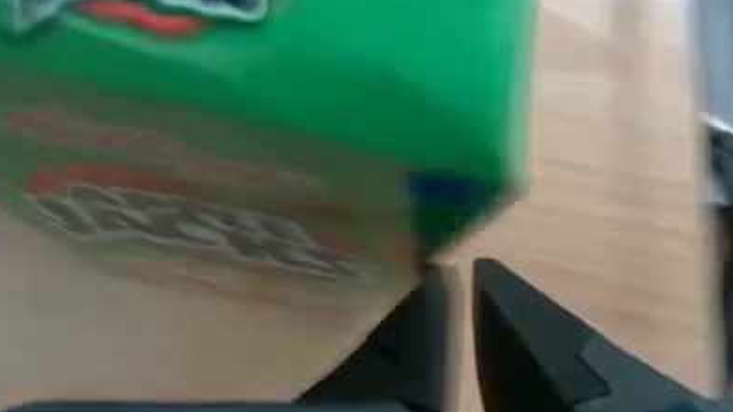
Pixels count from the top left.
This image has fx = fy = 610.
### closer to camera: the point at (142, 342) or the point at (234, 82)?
point at (234, 82)

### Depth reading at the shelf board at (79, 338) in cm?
16.1

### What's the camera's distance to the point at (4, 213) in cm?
16.6

